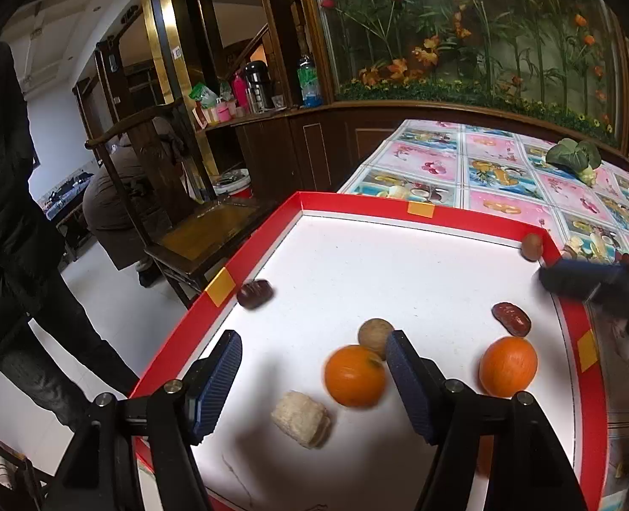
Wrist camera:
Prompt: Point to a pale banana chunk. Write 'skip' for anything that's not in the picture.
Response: (301, 419)

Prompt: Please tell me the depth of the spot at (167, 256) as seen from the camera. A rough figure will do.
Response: 0.81 m.

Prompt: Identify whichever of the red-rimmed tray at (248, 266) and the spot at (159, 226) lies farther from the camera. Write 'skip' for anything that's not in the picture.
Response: The spot at (159, 226).

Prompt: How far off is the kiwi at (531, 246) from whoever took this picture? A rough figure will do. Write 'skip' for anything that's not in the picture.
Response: 0.18 m.

